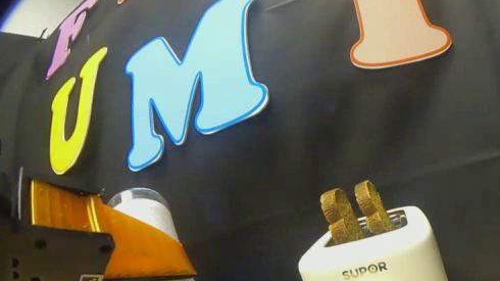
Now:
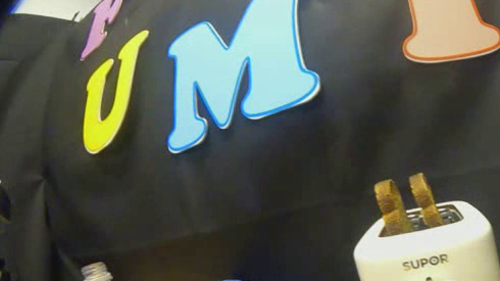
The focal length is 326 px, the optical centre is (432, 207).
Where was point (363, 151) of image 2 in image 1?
[315, 161]
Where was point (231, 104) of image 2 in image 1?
[185, 120]
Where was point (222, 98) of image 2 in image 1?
[177, 114]
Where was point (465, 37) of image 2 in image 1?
[412, 40]
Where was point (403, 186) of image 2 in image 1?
[350, 194]
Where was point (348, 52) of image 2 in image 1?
[296, 62]
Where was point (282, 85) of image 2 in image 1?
[232, 99]
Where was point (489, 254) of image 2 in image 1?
[433, 259]
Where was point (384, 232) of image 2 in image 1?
[330, 242]
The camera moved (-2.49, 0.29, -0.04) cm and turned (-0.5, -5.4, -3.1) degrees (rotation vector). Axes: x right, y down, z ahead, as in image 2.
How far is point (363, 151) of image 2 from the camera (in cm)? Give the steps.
In image 1: (315, 161)
Lens distortion: too large to triangulate
Depth ≈ 46.7 cm
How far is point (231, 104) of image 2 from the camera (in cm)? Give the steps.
In image 1: (185, 120)
Lens distortion: too large to triangulate
Depth ≈ 44.5 cm
